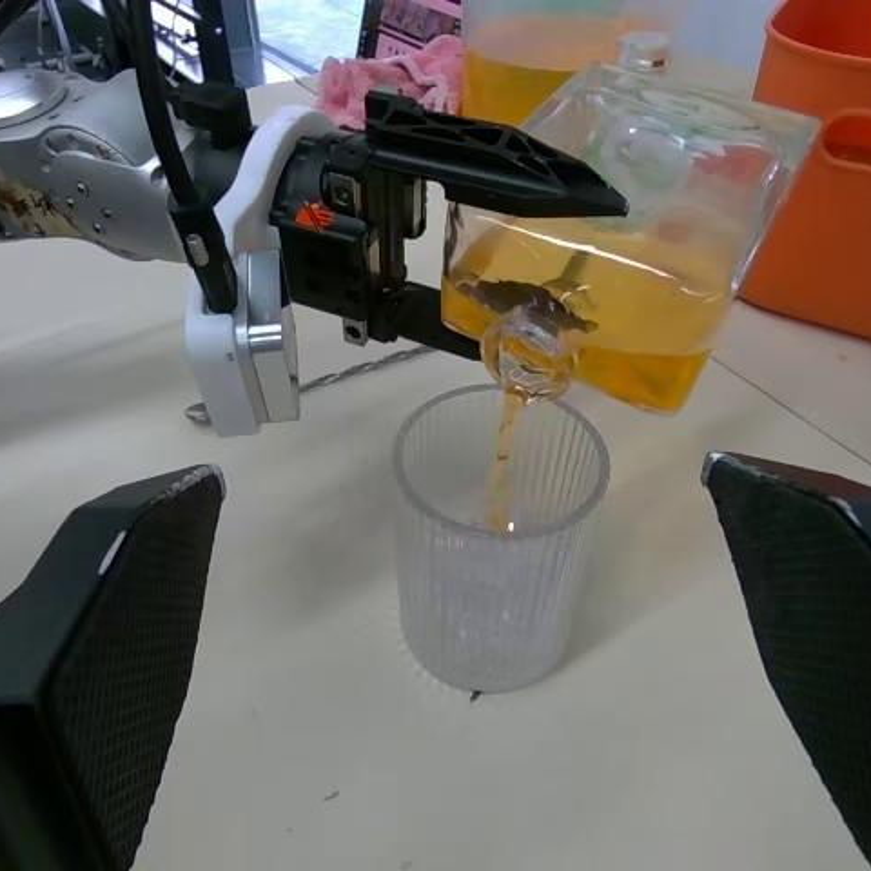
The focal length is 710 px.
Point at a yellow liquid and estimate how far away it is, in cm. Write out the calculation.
Location: (648, 298)
Edge pixels: (476, 242), (709, 341)
Size in the image = sqrt((709 - 476)^2 + (341 - 242)^2) = 253 px
Actual size ≈ 7.4 cm
Distance from the camera = focal length * actual size / size in the image = 710 * 7.4 / 253 = 20.8 cm
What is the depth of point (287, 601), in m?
0.293
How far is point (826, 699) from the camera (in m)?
0.075
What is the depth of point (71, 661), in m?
0.060
